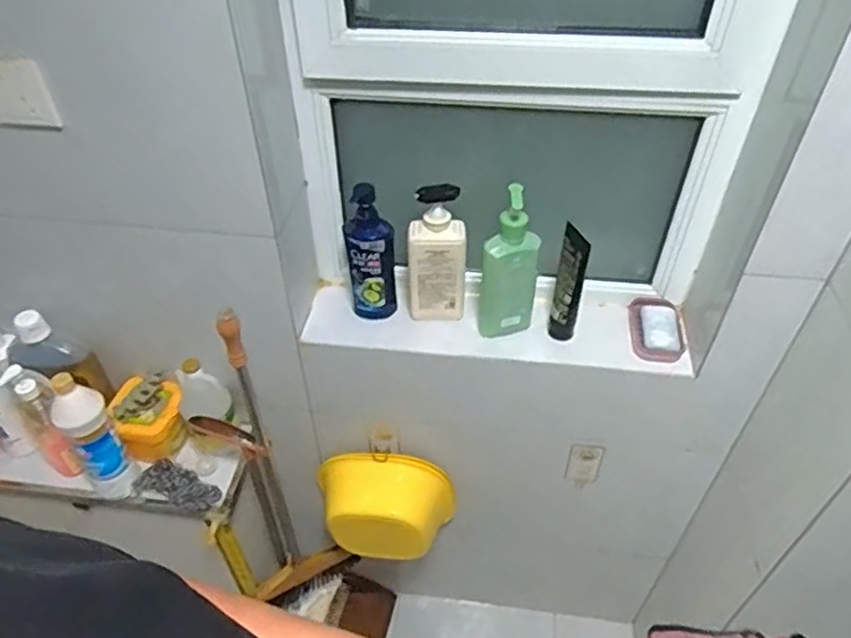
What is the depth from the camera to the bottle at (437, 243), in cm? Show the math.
Edge pixels: (436, 184), (436, 320)
Physical span across the view ≈ 21.9 cm
Apparent span = 320 - 184 = 136 px
Focal length ≈ 640 px
Distance from the camera = focal length × physical span / apparent span = 640 × 21.9 / 136 = 103.1 cm
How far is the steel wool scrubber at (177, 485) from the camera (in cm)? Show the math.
Edge pixels: (139, 475), (222, 498)
Physical span across the view ≈ 15.0 cm
Apparent span = √((222 - 139)² + (498 - 475)²) = 86 px
Distance from the camera = focal length × physical span / apparent span = 640 × 15.0 / 86 = 111.6 cm
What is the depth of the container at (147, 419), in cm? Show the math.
Edge pixels: (144, 375), (144, 462)
Physical span across the view ≈ 15.7 cm
Apparent span = 462 - 375 = 87 px
Distance from the camera = focal length × physical span / apparent span = 640 × 15.7 / 87 = 115.5 cm
